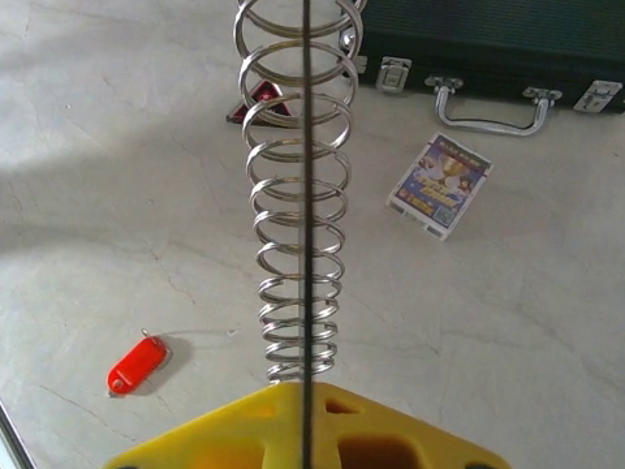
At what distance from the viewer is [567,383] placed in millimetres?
404

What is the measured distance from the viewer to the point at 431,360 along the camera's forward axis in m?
0.403

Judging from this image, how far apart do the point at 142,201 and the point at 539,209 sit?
35.5 cm

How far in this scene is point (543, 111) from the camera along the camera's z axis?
491 millimetres

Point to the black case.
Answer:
(494, 9)

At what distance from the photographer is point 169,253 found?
422mm

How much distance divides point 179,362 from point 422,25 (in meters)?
0.359

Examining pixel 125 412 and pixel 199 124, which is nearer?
pixel 125 412

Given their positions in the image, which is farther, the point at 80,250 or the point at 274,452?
the point at 80,250

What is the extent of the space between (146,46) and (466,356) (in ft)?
1.396

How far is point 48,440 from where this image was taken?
35.6 centimetres

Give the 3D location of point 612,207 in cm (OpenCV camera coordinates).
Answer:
(27.4, -2.5, 47.6)

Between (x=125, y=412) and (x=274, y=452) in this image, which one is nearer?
(x=274, y=452)

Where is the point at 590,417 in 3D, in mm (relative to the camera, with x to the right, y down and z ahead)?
(209, 138, 395)

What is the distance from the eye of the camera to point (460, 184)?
0.452 meters

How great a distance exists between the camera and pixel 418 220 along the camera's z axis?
17.21 inches

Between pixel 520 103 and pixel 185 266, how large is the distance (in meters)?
0.361

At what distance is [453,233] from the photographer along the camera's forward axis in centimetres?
45.1
